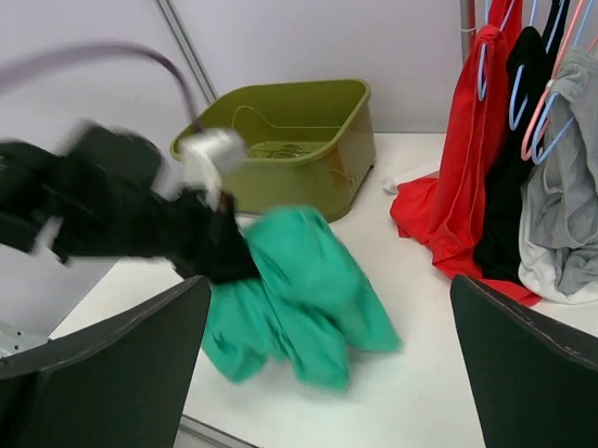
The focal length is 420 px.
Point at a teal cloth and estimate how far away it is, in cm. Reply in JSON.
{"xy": [315, 308], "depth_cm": 47.7}
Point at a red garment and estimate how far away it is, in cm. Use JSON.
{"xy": [435, 210], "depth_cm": 61.6}
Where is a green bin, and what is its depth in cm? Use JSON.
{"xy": [307, 135], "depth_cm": 98.6}
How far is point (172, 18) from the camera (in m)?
1.02
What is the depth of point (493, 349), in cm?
11.3
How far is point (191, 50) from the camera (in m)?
1.08
